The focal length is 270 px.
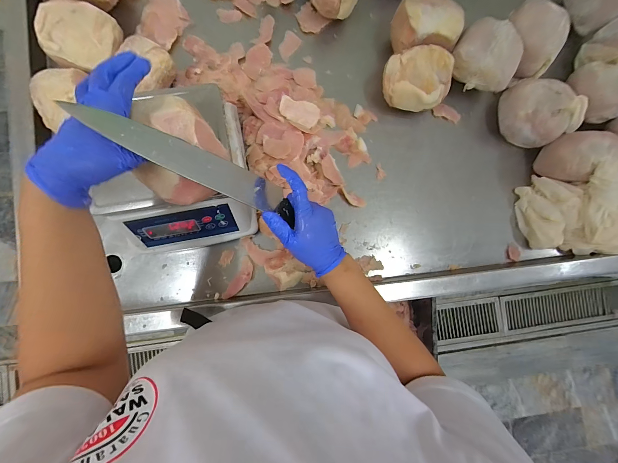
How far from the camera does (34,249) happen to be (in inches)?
10.09

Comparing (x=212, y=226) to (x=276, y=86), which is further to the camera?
(x=276, y=86)

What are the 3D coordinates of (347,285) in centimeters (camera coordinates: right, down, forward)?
(5.5, 7.7, 39.1)

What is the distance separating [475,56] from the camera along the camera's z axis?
53.3 cm

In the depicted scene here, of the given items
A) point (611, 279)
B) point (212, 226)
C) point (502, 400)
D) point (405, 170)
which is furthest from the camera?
point (611, 279)

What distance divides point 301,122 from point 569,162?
1.777 ft

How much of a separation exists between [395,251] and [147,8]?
0.711m

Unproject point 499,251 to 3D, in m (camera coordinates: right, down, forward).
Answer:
(0.399, 0.041, 0.574)

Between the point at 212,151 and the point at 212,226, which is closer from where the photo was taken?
the point at 212,151

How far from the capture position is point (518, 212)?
1.919ft

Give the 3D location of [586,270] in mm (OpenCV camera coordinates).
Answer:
(574, 81, 566)

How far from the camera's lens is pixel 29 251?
0.254 m

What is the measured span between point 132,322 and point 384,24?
2.587ft

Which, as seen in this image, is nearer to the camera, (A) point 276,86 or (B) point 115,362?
(B) point 115,362

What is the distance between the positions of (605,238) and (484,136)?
0.311 m

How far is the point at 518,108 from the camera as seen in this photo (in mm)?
557

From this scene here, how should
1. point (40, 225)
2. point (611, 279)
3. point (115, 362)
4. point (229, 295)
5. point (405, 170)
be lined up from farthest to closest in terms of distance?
point (611, 279) → point (405, 170) → point (229, 295) → point (115, 362) → point (40, 225)

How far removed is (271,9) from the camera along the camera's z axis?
1.951 feet

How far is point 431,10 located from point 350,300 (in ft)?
1.759

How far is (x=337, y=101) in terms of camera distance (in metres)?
0.584

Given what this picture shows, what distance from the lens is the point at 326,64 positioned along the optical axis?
0.598m

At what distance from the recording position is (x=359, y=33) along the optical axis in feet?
1.981

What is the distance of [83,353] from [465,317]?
1606 mm
